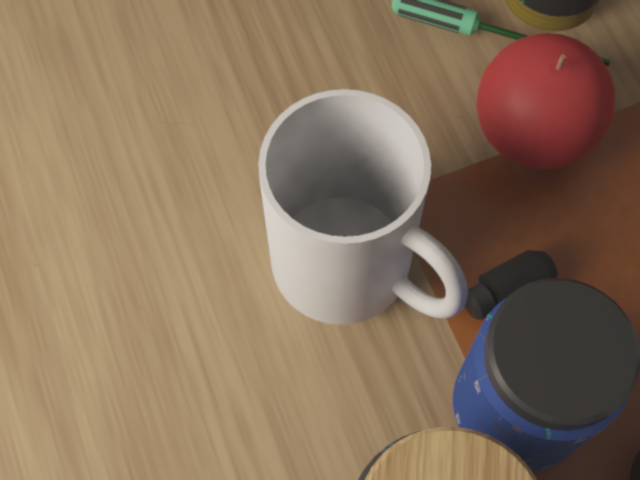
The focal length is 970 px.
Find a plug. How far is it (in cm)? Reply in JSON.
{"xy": [508, 281], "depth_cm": 50.2}
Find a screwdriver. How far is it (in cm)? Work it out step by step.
Pixel: (451, 18)
Edges: (455, 32), (463, 6)
Apparent size = sqrt((463 - 455)^2 + (32 - 6)^2) = 27 px
Real size: about 1.6 cm
Depth = focal length * real size / apparent size = 970 * 1.6 / 27 = 57.5 cm
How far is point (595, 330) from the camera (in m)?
0.407
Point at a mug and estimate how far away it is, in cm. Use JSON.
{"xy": [348, 192], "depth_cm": 53.6}
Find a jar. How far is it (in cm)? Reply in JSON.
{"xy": [548, 370], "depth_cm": 40.0}
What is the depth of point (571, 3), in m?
0.564
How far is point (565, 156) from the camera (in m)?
0.513
